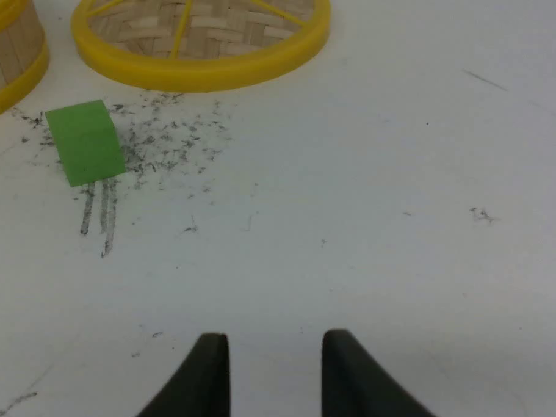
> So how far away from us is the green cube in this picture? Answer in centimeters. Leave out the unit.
32.3
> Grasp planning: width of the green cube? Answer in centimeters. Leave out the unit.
3.5
